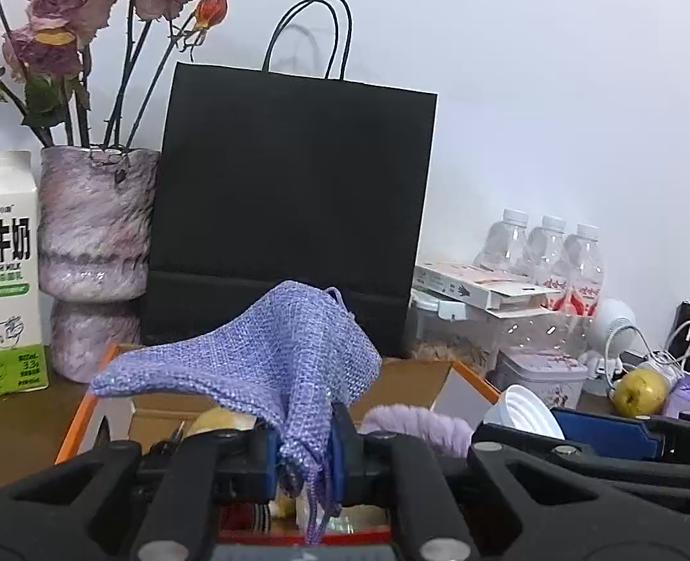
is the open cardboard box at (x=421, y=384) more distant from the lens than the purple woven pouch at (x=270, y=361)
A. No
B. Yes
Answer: B. Yes
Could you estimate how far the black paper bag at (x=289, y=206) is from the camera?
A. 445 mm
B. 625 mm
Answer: A. 445 mm
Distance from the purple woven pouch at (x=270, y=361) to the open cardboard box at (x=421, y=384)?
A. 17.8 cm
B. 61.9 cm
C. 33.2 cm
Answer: C. 33.2 cm
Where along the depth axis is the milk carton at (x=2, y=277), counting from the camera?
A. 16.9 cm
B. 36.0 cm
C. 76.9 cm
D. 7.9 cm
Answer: B. 36.0 cm
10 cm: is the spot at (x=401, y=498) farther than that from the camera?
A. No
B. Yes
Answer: A. No
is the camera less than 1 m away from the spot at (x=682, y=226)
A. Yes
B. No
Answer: A. Yes
